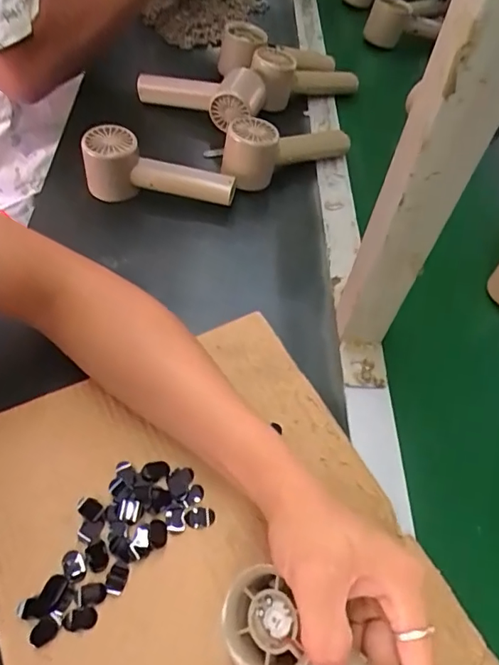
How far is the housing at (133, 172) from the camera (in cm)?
57.3
